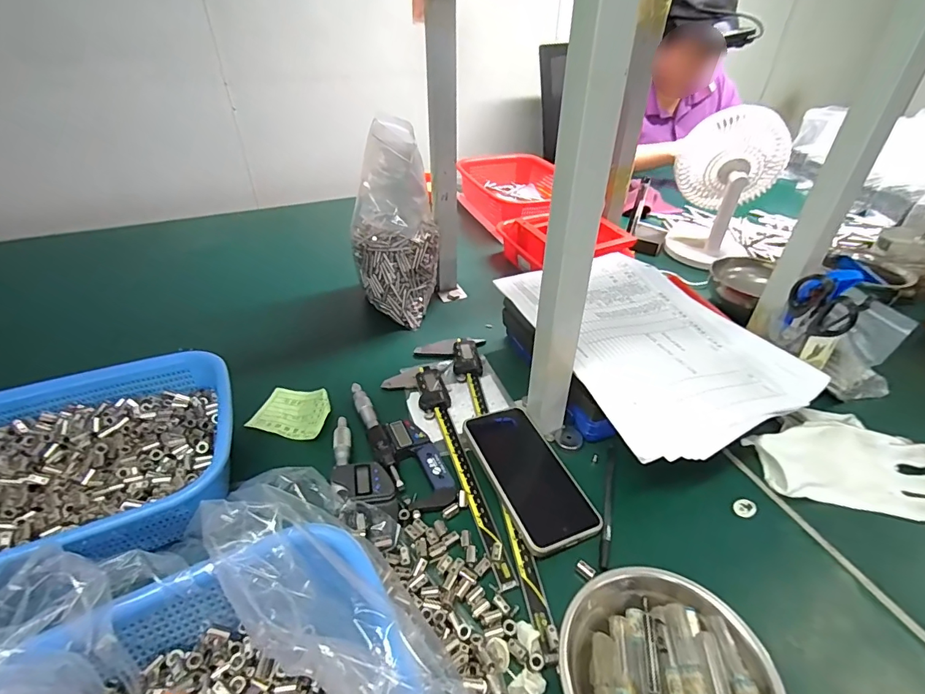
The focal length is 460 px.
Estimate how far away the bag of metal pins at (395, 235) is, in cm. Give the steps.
Opposite edges: (395, 116), (395, 322)
True size parallel to the image plane ≈ 28.0 cm
Size in the image = 322 - 116 = 206 px
Depth = focal length × true size / size in the image = 460 × 28.0 / 206 = 62.5 cm
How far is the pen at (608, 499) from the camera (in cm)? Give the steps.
Opposite edges: (612, 443), (604, 571)
True size parallel to the image plane ≈ 11.7 cm
Size in the image = √((612 - 604)² + (571 - 443)²) = 128 px
Depth = focal length × true size / size in the image = 460 × 11.7 / 128 = 42.0 cm
